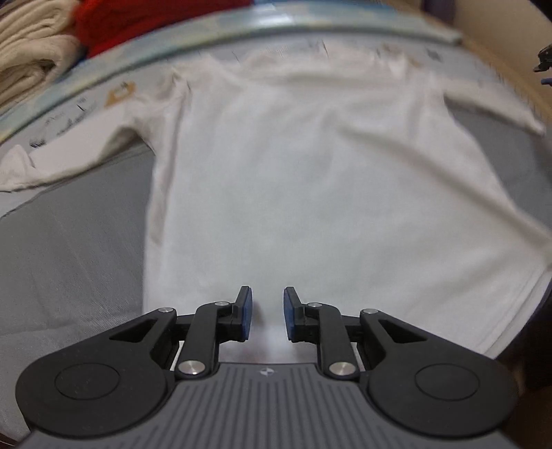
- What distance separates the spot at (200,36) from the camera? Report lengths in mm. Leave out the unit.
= 470
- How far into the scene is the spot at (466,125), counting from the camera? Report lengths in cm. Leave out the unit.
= 28.5
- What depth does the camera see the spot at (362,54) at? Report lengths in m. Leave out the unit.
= 0.394
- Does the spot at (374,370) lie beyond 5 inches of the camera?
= no
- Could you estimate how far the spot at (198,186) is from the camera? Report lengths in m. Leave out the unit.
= 0.224
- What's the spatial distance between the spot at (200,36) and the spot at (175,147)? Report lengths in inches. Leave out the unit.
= 17.4
